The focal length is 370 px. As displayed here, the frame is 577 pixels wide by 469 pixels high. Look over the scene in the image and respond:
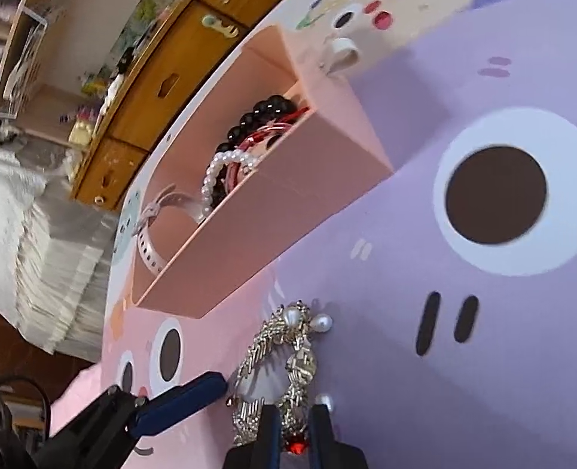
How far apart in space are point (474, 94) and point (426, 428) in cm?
13.4

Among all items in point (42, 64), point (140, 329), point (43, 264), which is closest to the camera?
point (140, 329)

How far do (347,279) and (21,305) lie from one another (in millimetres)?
2215

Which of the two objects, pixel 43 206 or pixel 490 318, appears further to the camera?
pixel 43 206

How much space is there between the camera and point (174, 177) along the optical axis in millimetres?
295

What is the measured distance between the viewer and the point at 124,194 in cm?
118.9

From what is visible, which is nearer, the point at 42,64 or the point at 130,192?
the point at 130,192

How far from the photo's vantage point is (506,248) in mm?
105

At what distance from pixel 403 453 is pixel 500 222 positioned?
86 mm

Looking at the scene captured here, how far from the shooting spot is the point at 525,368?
86 mm

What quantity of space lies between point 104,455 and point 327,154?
17.9cm

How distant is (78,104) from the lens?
1313 millimetres

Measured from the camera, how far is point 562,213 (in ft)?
0.306

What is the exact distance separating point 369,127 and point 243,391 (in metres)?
0.146

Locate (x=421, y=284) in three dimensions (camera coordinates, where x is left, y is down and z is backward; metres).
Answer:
(-0.048, 0.017, -0.125)

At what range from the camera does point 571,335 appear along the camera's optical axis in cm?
7.9

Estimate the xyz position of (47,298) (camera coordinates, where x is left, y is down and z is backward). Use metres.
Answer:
(1.182, 0.245, -1.494)

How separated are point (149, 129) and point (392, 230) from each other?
1006mm

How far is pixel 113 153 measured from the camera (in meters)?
1.037

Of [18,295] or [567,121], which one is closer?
[567,121]

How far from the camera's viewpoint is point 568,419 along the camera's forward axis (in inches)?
2.73

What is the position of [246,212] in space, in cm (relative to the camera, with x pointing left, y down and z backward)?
(1.9, -1.0, -16.4)

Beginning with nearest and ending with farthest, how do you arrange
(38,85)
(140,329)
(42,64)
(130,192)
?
1. (140,329)
2. (130,192)
3. (42,64)
4. (38,85)
